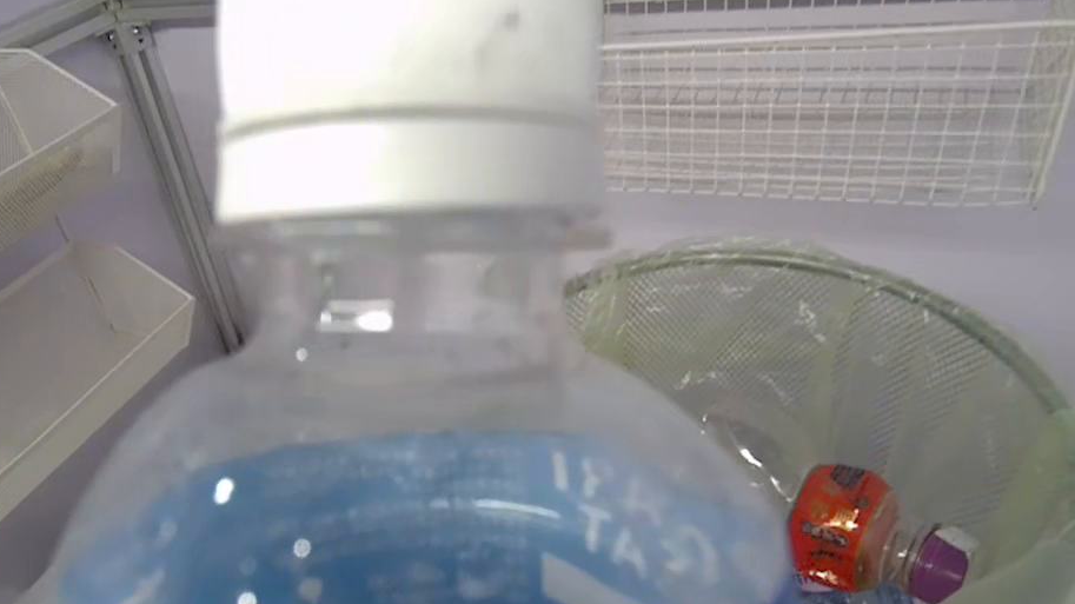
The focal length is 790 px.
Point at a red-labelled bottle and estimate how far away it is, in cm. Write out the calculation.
Position in the image: (854, 548)
Edges: (868, 588), (893, 490)
Apparent size = √((893 − 868)² + (588 − 490)²) = 101 px
Physical size ≈ 4.4 cm
Depth = focal length × physical size ÷ apparent size = 790 × 4.4 ÷ 101 = 34.4 cm
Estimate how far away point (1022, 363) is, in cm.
34.6
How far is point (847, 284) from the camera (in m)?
0.417
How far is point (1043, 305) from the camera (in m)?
0.564
